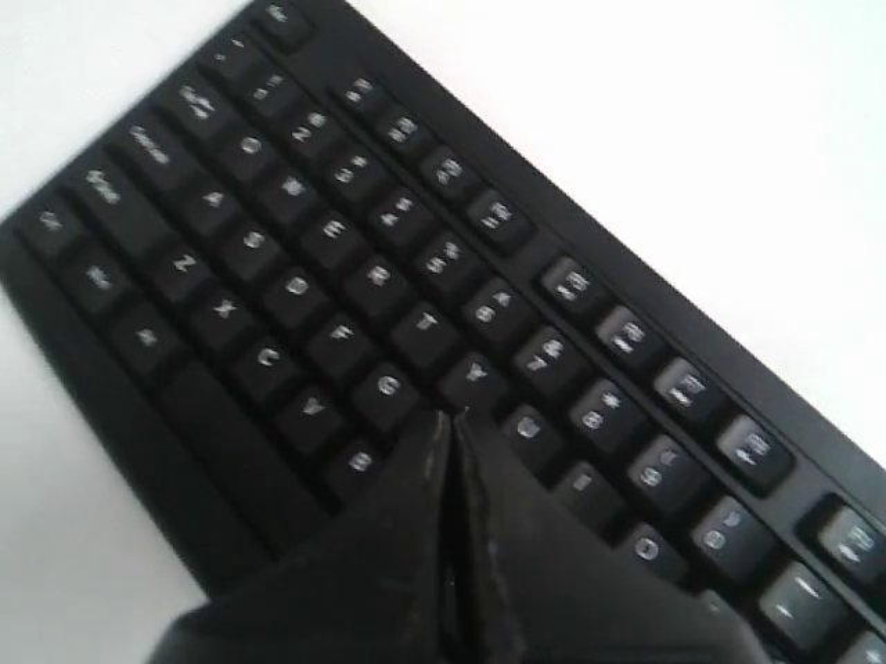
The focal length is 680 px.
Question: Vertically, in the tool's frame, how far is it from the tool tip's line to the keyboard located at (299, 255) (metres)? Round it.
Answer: 0.02 m up

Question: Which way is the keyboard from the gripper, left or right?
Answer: left

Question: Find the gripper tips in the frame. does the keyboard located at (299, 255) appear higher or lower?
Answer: higher

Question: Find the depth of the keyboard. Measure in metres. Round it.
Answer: 0.19 m

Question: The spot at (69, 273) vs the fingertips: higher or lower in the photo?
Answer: higher

